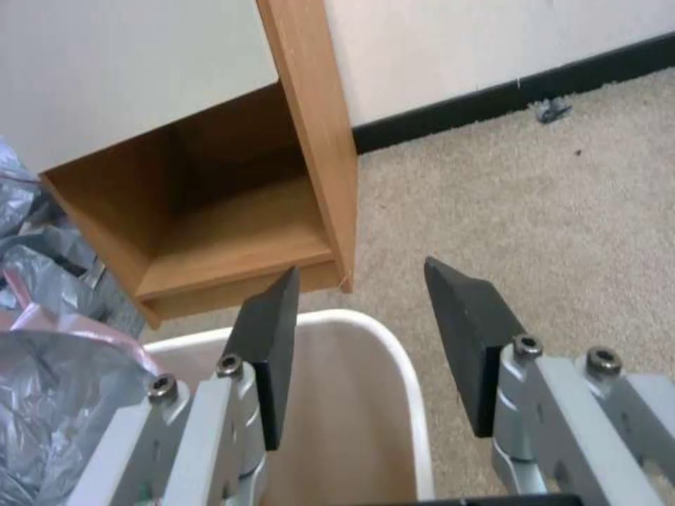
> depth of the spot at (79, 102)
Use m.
0.414 m
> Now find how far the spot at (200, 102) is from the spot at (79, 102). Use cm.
15.1 cm
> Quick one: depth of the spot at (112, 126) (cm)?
43.0 cm
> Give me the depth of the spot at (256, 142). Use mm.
790 mm
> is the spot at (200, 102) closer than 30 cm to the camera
no
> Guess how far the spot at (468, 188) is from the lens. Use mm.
676 mm
